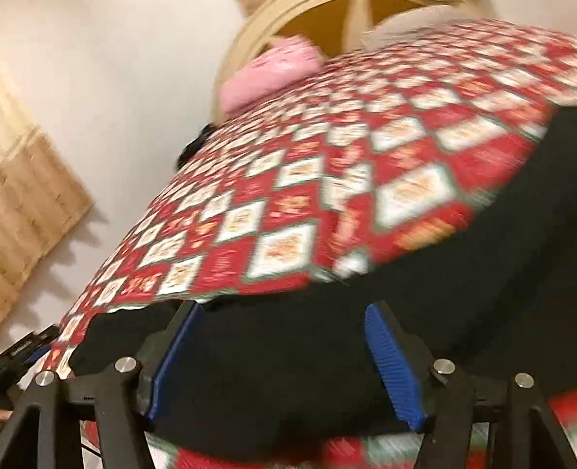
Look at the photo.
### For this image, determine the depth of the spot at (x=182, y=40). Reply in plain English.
The z-distance from the camera to the spot at (x=182, y=40) is 176.3 cm.

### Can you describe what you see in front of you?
I see a dark piece of clothing spread on a bed with a red and white patterned cover, with a pink pillow near the headboard and my blue-padded gripper fingers in the foreground.

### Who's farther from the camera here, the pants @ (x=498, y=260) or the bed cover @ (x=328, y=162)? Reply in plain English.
Of the pants @ (x=498, y=260) and the bed cover @ (x=328, y=162), the more remote from the camera is the bed cover.

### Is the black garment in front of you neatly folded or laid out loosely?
It is laid out loosely, not neatly folded.

